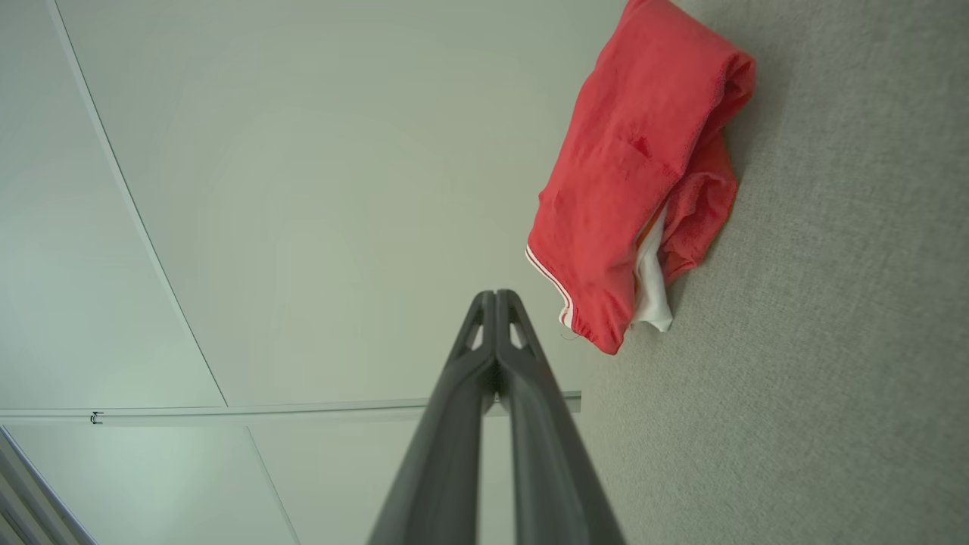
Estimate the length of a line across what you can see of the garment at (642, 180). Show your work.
Physical size ≈ 19.9 cm
Edges: (582, 335), (703, 26)
Apparent size = sqrt((703 - 582)^2 + (335 - 26)^2) = 332 px
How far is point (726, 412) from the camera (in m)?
0.179
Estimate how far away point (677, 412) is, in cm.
22.1
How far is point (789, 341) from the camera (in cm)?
14.4
